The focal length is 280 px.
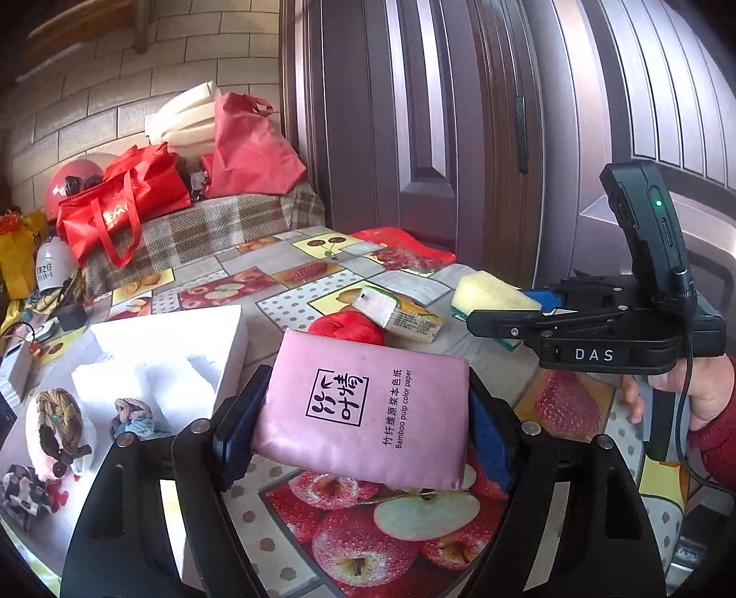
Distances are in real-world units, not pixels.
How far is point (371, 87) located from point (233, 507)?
106.3cm

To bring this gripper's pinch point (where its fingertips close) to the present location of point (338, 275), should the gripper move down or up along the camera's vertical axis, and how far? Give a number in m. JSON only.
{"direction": "up", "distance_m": 0.075}

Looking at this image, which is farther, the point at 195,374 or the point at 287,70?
the point at 287,70

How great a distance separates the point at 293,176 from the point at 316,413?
74.8 centimetres

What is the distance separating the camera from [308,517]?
12.9cm

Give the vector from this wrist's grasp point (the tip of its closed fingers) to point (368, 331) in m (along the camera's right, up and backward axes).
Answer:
(0.004, 0.010, -0.099)

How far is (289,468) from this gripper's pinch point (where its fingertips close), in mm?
98

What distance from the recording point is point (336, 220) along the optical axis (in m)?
0.872

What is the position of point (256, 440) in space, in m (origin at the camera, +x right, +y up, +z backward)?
(-0.034, -0.045, -0.078)

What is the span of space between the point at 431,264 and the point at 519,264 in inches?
7.07

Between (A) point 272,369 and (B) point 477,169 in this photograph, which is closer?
(A) point 272,369

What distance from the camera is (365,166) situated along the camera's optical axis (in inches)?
34.05

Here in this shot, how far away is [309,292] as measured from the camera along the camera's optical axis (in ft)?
1.324

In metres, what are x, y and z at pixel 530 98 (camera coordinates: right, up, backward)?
(0.282, 0.344, -0.325)

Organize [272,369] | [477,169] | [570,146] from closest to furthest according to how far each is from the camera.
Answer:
[272,369], [570,146], [477,169]

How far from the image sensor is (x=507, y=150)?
1.327ft

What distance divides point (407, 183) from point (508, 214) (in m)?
0.431

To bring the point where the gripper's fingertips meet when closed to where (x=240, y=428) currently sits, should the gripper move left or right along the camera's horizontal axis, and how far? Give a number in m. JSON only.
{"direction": "left", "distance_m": 0.037}

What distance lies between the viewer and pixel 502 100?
36.6cm

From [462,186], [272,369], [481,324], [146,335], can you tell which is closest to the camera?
[272,369]

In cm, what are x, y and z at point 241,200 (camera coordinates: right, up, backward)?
(-33.1, 27.3, -68.1)

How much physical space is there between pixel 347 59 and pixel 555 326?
0.985 meters

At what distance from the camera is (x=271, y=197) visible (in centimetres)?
71.2

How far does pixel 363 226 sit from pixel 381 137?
1.026 feet

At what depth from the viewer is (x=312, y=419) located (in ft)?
0.268

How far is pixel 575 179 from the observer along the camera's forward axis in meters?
0.412

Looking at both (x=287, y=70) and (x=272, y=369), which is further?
(x=287, y=70)
